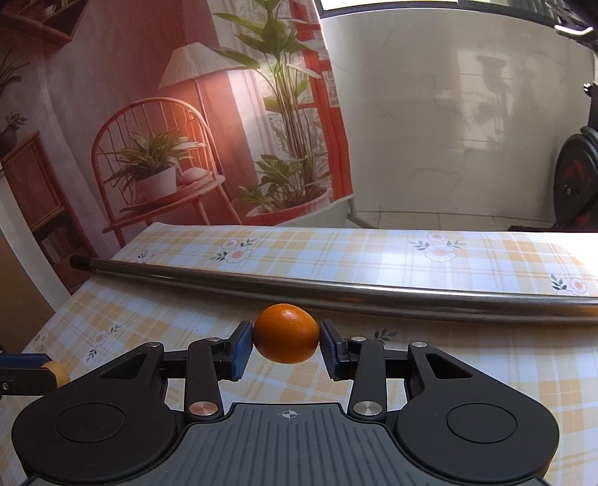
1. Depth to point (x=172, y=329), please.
Point (x=172, y=329) sits about 29.8 cm away.
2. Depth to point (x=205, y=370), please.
Point (x=205, y=370) sits about 7.6 cm away.
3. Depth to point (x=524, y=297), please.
Point (x=524, y=297) sits about 17.6 cm away.
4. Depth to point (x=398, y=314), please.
Point (x=398, y=314) sits about 23.0 cm away.
